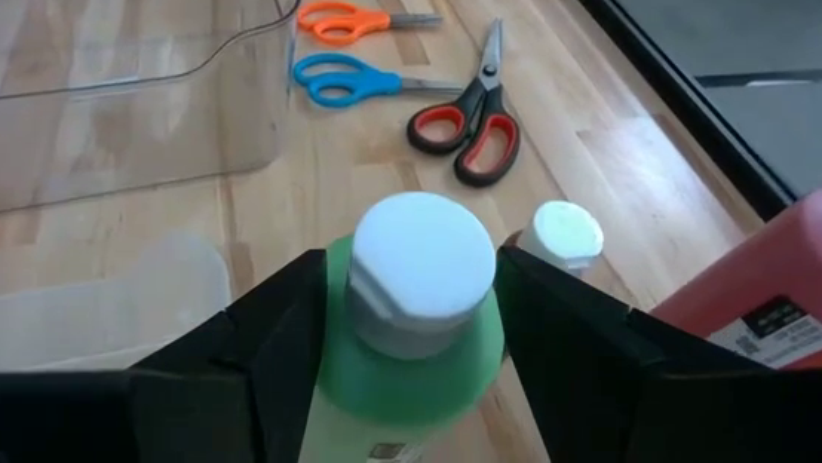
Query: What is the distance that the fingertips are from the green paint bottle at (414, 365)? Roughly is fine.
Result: About 2cm
